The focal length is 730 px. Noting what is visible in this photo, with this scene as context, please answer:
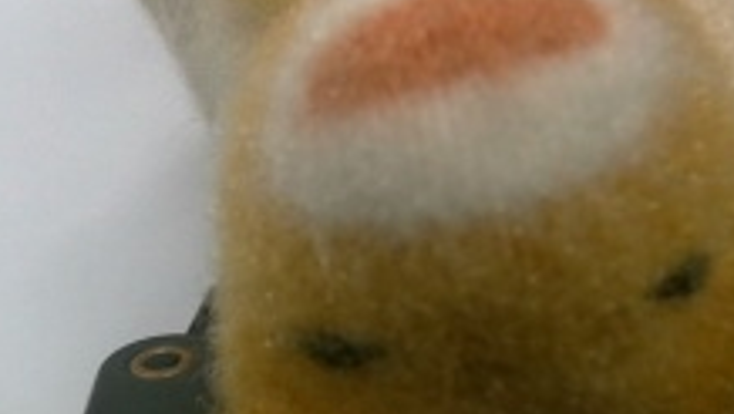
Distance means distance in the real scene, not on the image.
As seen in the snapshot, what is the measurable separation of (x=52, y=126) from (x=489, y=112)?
172mm

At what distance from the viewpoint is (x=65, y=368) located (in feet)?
0.57

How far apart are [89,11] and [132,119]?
0.04 meters

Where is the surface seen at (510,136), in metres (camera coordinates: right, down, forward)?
(0.010, -0.005, 0.051)

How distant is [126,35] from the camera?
206 mm

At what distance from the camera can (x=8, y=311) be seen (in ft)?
0.59

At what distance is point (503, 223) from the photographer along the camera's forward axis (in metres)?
0.05

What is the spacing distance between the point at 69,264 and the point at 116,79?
0.05 meters

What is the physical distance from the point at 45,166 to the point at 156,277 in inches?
1.68

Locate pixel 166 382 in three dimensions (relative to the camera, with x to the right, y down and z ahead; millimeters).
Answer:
(-22, 19, 80)

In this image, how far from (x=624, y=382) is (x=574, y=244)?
1.2 cm

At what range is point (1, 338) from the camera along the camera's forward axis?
17.6cm

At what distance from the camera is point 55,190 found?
0.19 meters

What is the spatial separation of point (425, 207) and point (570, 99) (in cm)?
1.3

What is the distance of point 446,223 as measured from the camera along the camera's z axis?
51 millimetres

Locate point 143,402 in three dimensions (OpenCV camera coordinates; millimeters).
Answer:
(-23, 20, 76)

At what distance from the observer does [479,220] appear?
0.166 feet

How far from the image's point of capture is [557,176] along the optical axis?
50 mm
